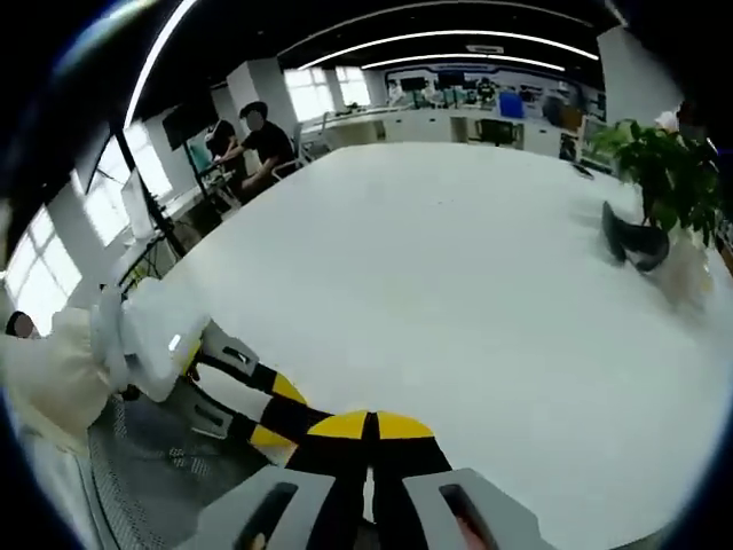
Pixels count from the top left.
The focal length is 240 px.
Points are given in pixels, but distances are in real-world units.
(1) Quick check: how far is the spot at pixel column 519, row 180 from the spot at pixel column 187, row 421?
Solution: About 787 millimeters
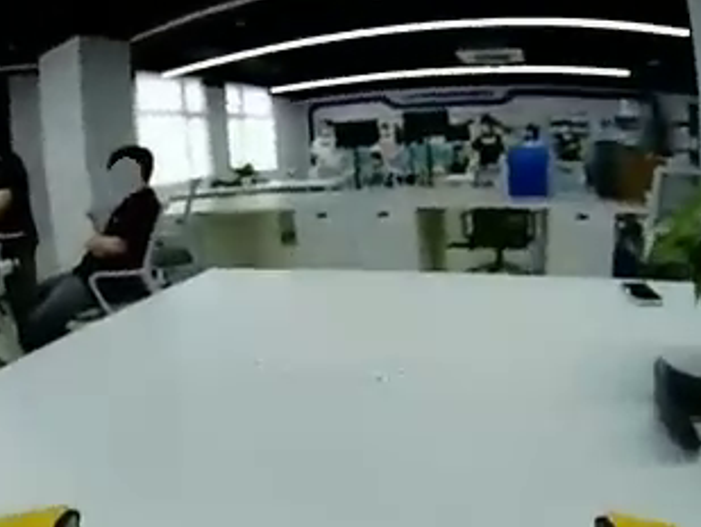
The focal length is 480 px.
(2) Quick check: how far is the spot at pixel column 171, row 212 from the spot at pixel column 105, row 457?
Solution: About 3181 millimeters
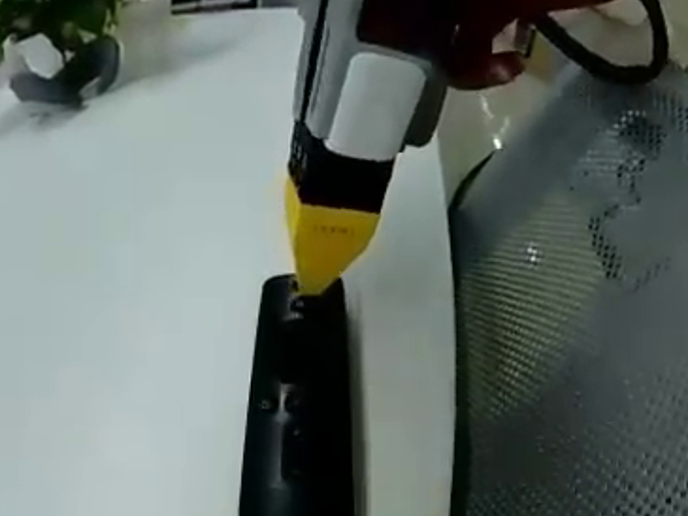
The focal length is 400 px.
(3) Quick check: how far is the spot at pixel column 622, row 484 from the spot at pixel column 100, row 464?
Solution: About 190 millimeters
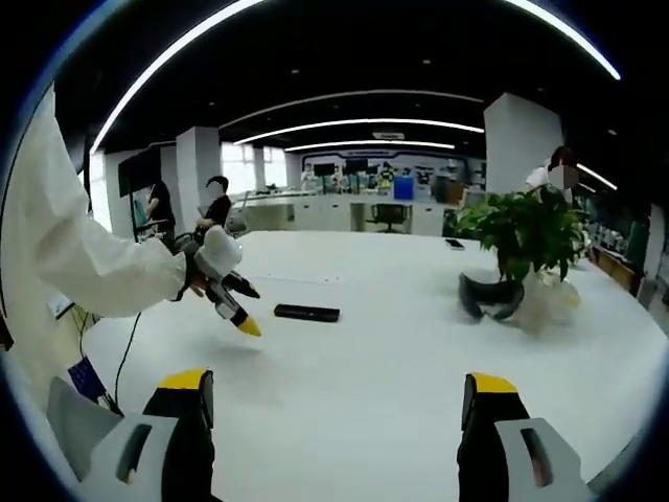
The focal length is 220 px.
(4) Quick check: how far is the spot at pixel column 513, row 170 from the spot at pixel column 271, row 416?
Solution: About 3035 millimeters
